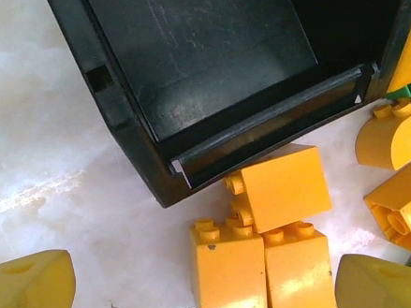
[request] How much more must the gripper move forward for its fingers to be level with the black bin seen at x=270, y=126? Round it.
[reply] around 0.08 meters
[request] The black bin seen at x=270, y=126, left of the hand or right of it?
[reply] right
